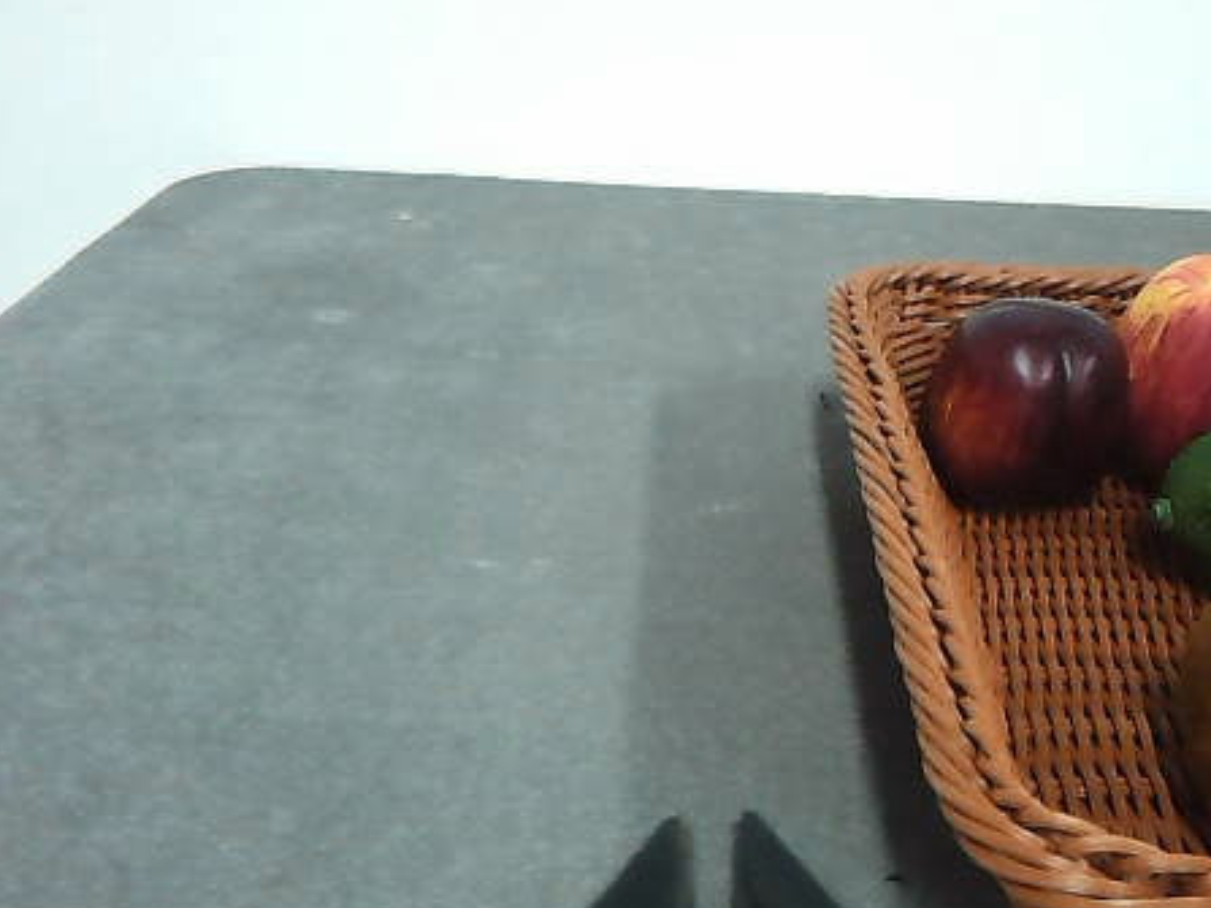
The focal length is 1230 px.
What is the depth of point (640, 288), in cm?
57.6
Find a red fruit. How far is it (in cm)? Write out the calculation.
Pixel: (1028, 386)
Edges: (1024, 299), (1024, 502)
Size in the image = 502 - 299 = 203 px
True size ~ 6.3 cm
Distance from the camera = focal length * true size / size in the image = 1230 * 6.3 / 203 = 38.2 cm
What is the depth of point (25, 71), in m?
0.661
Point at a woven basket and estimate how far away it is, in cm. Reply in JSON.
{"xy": [1038, 622], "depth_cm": 34.4}
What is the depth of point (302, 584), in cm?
36.0
